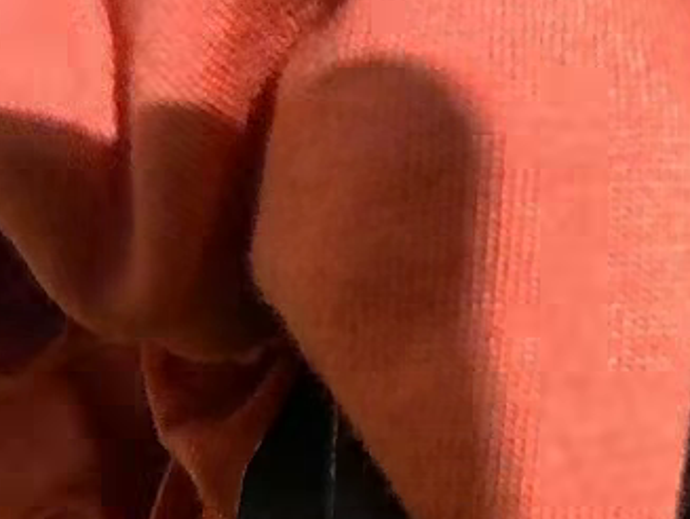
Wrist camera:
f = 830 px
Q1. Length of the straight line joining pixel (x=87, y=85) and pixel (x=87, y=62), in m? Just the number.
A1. 0.002

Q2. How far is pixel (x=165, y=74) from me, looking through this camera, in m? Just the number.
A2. 0.067

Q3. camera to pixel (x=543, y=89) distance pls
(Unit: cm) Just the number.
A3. 5.5

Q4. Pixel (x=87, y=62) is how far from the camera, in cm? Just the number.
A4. 7.3

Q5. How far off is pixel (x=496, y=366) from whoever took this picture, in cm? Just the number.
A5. 5.6

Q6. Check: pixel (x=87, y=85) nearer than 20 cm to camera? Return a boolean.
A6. true

